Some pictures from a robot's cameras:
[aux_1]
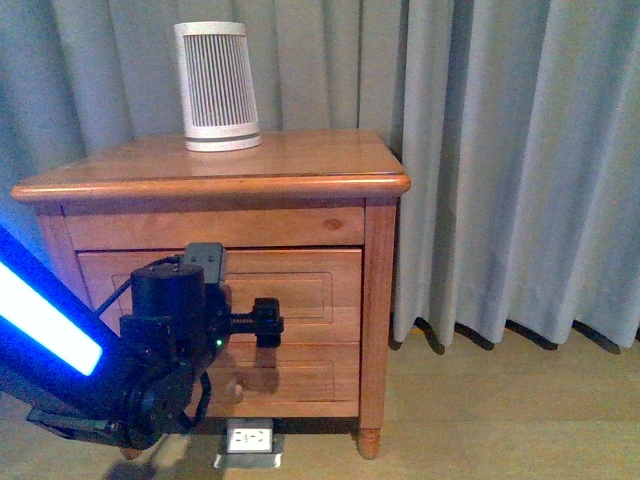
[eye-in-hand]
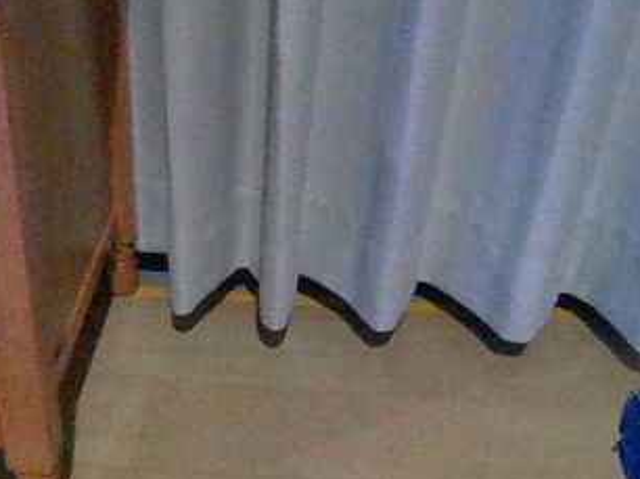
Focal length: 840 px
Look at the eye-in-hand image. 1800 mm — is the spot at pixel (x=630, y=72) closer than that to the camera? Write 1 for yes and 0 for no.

1

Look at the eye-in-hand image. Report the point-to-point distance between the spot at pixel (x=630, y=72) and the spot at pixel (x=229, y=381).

approx. 509 mm

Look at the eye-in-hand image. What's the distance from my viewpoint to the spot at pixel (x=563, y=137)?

approx. 789 mm

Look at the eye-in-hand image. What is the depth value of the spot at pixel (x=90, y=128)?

approx. 724 mm

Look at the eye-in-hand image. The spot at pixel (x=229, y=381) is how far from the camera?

approx. 916 mm

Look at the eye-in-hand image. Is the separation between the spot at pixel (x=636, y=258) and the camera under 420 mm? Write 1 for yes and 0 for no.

0

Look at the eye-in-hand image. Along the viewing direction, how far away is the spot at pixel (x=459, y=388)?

approx. 942 mm

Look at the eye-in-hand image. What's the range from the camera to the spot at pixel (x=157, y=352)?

approx. 948 mm

